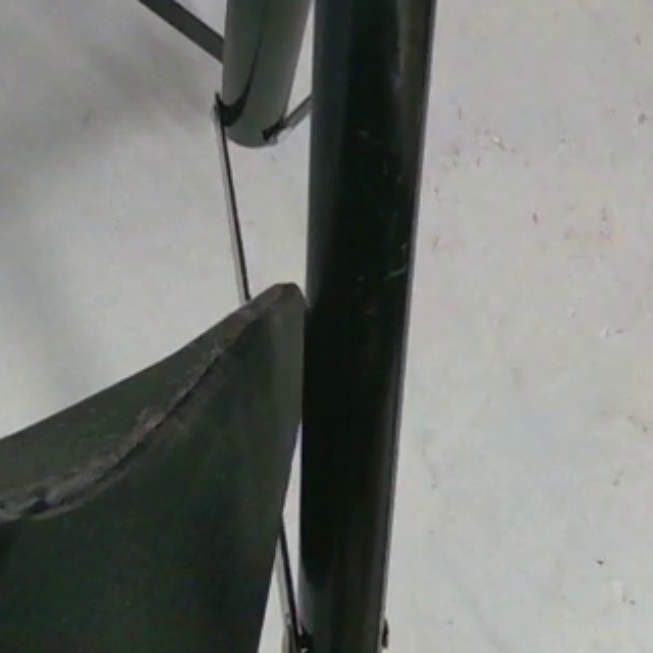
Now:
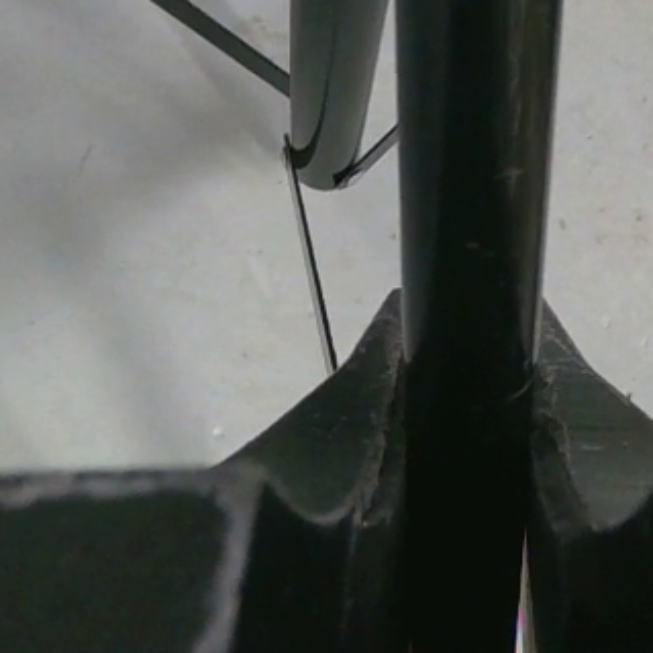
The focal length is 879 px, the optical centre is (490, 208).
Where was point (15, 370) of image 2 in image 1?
[5, 316]
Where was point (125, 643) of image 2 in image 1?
on the gripper
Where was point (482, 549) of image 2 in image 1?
on the gripper
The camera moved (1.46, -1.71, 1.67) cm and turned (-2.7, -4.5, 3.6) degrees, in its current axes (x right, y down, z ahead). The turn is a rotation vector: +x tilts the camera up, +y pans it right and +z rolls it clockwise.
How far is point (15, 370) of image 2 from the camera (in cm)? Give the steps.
Same point in image 1: (5, 316)
Lens distortion: small
With the camera's turn undone = (5, 316) rotated by (2.7, 4.5, -3.6) degrees = (100, 298)
Parallax in x = 100 − 15 = 85 px
Pixels from centre = 100 − 490 = -390 px
Depth = (focal length × move right − pixels from centre × move ahead) / parallax = (879 × 1.46 − (-390) × 1.67) / 85 = (1283.34 − (-651.3)) / 85 = 1934.64 / 85 = 22.8 cm
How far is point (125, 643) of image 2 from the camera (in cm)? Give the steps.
Same point in image 1: it moves with the camera, so can't triangulate
Depth by eye ≈ 2.9 cm
